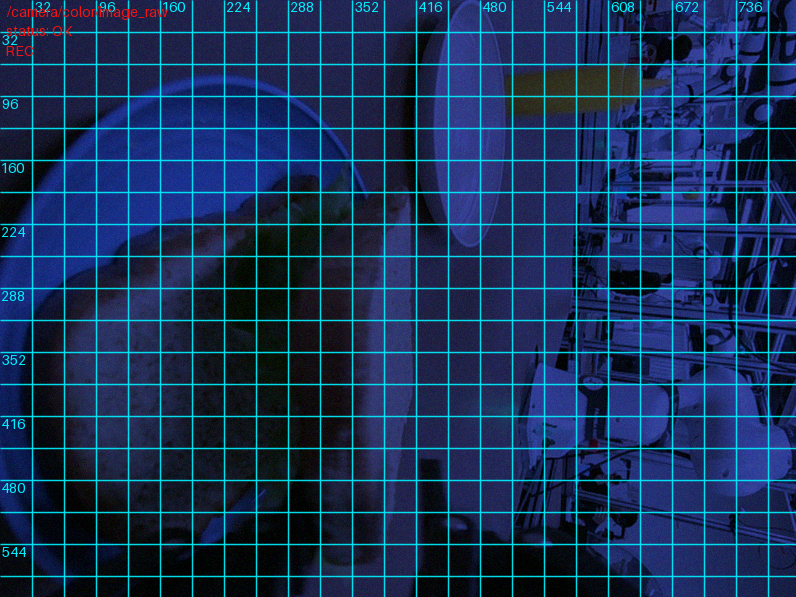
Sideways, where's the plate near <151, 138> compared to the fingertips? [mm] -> 73 millimetres to the left
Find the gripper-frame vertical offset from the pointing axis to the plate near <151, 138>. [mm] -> 117 millimetres up
